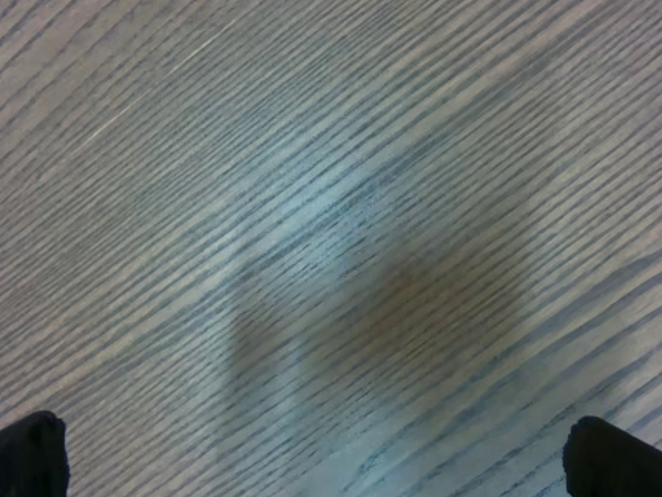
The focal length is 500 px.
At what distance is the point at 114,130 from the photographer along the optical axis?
0.685 ft

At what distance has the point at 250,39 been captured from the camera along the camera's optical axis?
0.203 metres

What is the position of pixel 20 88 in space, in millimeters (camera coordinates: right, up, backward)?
(-133, 69, -214)

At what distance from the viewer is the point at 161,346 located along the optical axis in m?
0.205

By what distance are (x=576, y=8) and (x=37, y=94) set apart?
0.221 m

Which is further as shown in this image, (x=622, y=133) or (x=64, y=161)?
(x=64, y=161)

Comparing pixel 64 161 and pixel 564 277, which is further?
pixel 64 161

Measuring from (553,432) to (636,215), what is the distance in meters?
0.088

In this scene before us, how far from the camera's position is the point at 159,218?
206mm

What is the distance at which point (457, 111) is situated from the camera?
0.637ft

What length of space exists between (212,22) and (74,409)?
172mm

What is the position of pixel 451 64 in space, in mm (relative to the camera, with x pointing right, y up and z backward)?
(47, 71, -195)

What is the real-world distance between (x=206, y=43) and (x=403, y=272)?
0.123m

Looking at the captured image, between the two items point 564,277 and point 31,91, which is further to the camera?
point 31,91

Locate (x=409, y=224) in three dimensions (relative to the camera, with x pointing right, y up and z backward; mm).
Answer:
(31, 9, -196)

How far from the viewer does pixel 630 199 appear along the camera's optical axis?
187 mm

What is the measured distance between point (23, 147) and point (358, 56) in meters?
0.147

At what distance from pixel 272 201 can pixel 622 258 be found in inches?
5.33

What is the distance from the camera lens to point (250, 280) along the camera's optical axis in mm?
202

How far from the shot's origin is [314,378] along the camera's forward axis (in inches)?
7.82

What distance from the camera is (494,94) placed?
7.59 inches
